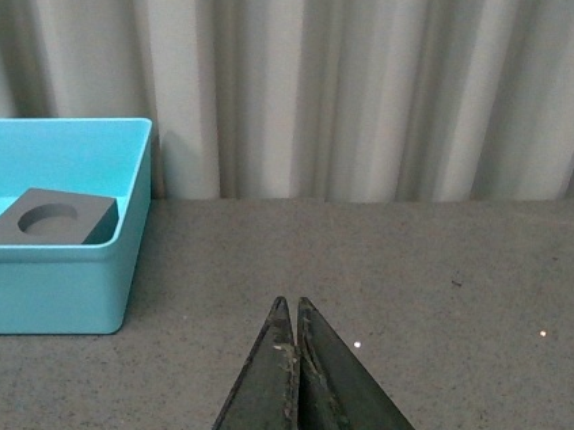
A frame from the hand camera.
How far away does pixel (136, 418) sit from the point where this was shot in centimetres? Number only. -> 39
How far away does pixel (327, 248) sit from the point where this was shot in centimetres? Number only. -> 58
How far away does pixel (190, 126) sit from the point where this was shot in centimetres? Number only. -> 60
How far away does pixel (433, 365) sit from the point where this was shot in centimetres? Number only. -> 45
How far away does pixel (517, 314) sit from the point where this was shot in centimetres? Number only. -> 51
